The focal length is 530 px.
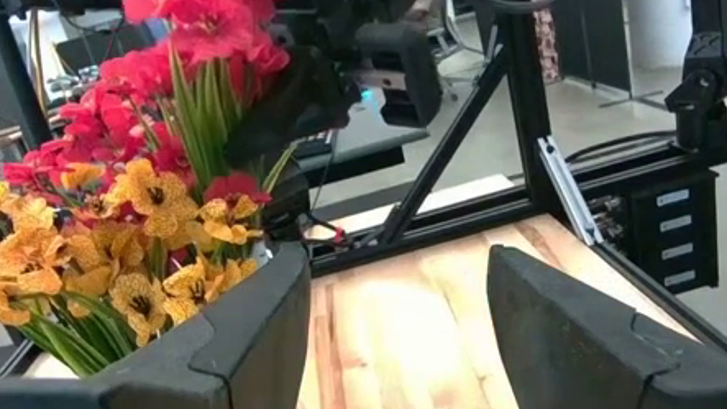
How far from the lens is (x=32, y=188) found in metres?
0.248

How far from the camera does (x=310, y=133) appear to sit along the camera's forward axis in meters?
0.319

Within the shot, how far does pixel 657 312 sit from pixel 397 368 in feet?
0.808

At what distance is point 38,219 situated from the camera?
0.231m

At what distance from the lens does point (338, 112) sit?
1.050 feet

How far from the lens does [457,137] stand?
0.677 metres

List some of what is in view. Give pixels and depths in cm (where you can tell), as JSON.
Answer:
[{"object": "yellow flowers", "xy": [69, 252], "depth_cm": 22.9}, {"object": "red flowers", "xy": [186, 38]}]

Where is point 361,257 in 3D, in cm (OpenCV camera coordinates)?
(-0.3, 7.1, 73.3)

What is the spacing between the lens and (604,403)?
68 millimetres

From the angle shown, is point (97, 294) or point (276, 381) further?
point (97, 294)

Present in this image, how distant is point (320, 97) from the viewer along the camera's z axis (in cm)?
31.0

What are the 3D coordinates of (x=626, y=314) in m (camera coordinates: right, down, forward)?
(0.037, 0.015, 0.076)

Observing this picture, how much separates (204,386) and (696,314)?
0.537 m

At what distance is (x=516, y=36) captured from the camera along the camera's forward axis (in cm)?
63.8

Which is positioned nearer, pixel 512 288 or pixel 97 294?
pixel 512 288

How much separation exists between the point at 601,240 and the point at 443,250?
0.193 m

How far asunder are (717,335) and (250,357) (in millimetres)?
505

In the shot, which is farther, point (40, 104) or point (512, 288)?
point (40, 104)
